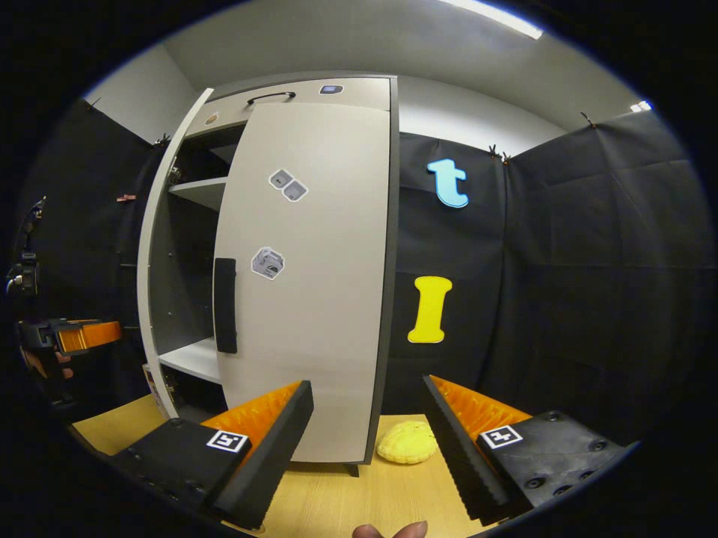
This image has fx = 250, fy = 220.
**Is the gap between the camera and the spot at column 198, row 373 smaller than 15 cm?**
No.

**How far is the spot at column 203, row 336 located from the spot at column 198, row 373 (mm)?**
234 mm.

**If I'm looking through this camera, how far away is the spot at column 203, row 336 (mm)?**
553 mm.

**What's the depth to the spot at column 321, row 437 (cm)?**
33.6 cm.

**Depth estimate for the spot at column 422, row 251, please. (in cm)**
100.5 cm.

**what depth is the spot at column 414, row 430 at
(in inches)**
21.6 in.

